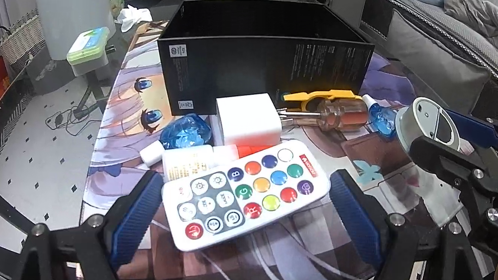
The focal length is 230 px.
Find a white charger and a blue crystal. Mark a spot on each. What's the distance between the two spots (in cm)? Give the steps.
White charger: pixel (249, 118), depth ~ 16.1 cm
Blue crystal: pixel (185, 131), depth ~ 16.4 cm
Offset in the image plane ~ 4.8 cm
Depth offset = 16.4 - 16.1 = 0.3 cm
Straight-line distance = sqrt(offset in the image plane**2 + depth offset**2) = sqrt(4.8**2 + 0.3**2) = 4.8 cm
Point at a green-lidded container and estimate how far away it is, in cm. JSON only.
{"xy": [90, 49], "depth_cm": 22.9}
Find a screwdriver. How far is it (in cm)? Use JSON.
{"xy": [335, 114], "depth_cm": 17.8}
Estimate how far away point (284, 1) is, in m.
0.248
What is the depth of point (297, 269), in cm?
10.6
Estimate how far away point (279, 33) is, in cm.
27.5
